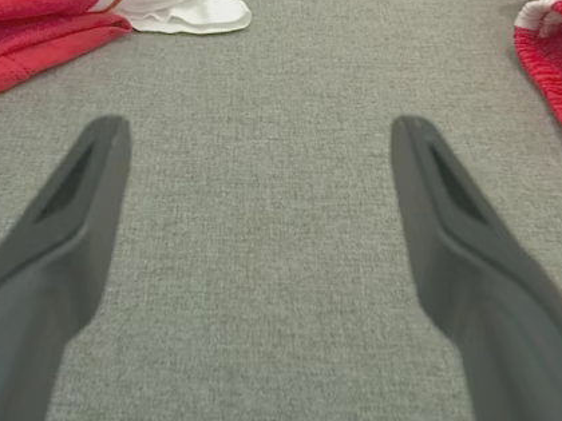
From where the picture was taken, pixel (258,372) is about 0.209 m away.
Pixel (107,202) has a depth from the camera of 0.090 m.
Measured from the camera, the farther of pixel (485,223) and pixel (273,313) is pixel (273,313).
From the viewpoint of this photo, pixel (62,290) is 0.080 m away.
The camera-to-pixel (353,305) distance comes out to 0.223 m.
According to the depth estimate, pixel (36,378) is 0.075 m from the camera.
